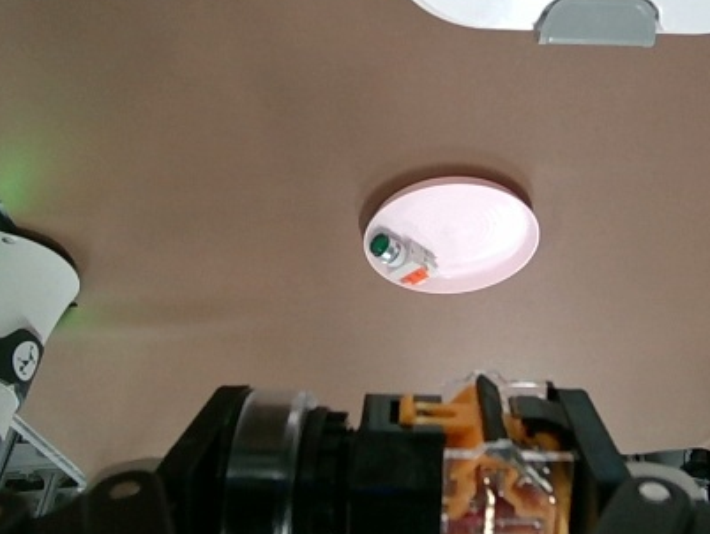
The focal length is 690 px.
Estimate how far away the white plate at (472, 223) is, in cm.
72.2
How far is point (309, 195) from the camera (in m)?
0.67
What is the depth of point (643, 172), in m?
0.68
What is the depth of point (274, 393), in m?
0.14
